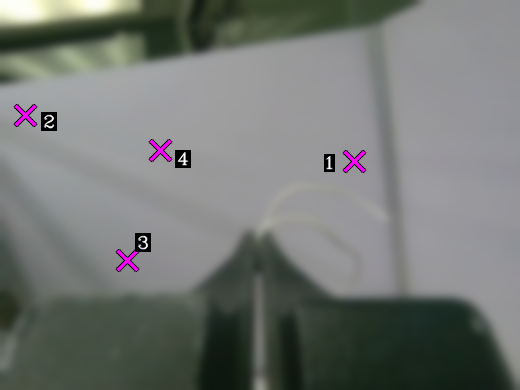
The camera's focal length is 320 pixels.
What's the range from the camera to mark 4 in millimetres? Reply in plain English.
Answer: Roughly 765 millimetres from the viewpoint.
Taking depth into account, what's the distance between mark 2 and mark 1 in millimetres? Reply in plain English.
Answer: Just about 831 millimetres.
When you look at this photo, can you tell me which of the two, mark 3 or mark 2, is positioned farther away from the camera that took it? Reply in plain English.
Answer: I think mark 3.
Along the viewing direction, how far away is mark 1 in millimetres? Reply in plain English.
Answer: It's roughly 947 millimetres from the lens.
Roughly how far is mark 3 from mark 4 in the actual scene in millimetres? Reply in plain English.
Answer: Straight line: 287 millimetres.
